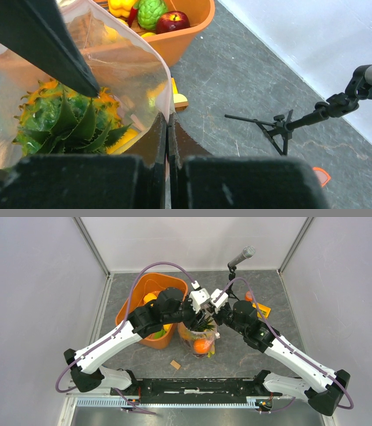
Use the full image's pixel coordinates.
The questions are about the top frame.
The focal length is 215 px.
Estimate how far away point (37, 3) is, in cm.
6.5
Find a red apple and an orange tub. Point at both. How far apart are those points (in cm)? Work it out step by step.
Red apple: pixel (173, 21), depth ≈ 41.7 cm
Orange tub: pixel (193, 14), depth ≈ 44.0 cm
Difference in the image plane ≈ 4.8 cm
Depth difference = 44.0 − 41.7 = 2.3 cm
Distance = √(difference in the image plane² + depth difference²) = √(4.8² + 2.3²) = 5.3 cm
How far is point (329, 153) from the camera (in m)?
0.51
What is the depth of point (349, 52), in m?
0.50
